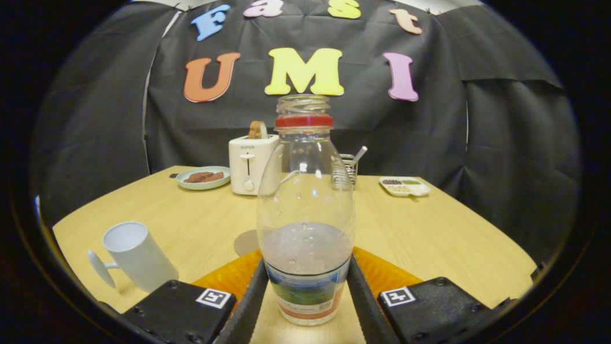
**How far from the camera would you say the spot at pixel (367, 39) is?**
67.1 cm.

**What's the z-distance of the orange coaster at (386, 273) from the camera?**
9.2 cm.

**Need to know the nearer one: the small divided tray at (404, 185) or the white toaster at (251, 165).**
The white toaster.

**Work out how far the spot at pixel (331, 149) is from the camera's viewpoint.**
10.3 cm.

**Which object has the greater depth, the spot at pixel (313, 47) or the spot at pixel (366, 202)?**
The spot at pixel (313, 47).

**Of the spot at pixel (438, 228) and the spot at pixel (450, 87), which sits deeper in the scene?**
The spot at pixel (450, 87).

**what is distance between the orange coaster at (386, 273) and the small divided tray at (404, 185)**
51.0 cm.

